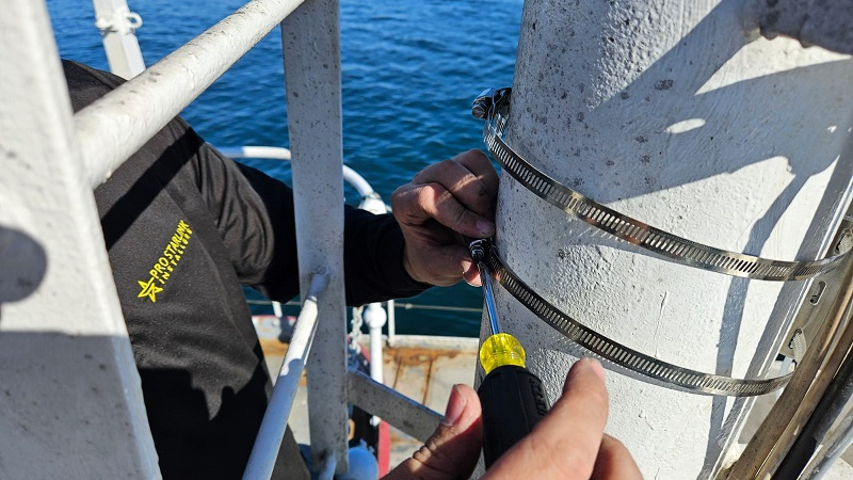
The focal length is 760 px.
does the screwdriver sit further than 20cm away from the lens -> Yes
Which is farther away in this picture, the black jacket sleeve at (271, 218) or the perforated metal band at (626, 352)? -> the black jacket sleeve
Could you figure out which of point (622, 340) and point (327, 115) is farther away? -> That would be point (327, 115).
